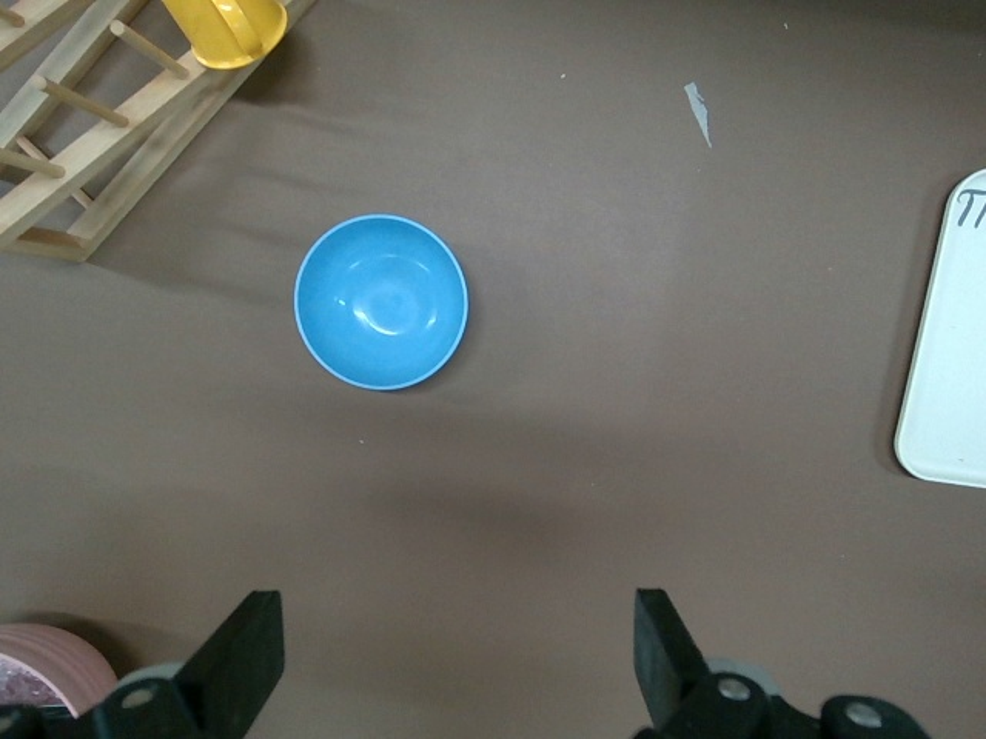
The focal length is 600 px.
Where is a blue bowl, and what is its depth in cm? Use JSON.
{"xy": [381, 299], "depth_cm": 50.2}
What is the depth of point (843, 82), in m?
0.488
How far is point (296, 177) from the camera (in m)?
0.505
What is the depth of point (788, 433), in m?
0.521
